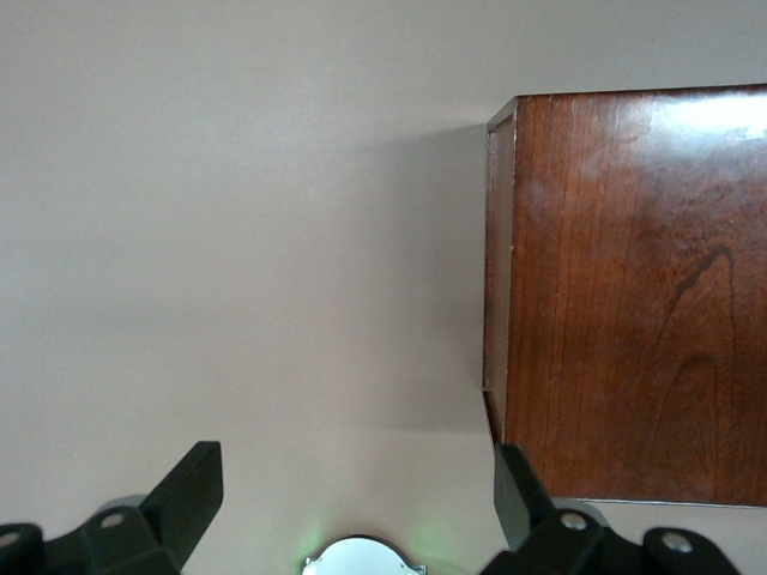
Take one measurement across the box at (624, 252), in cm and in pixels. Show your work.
True size ≈ 33.8 cm
Opposite edges: (624, 92), (624, 498)
Size in the image = 498 - 92 = 406 px
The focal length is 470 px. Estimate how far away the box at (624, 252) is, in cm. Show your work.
Depth = focal length × true size / size in the image = 470 × 33.8 / 406 = 39.1 cm
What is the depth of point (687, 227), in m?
0.35
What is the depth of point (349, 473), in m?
0.68
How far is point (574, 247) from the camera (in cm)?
36.0
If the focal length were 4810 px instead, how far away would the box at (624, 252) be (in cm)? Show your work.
Depth = focal length × true size / size in the image = 4810 × 33.8 / 406 = 400.4 cm
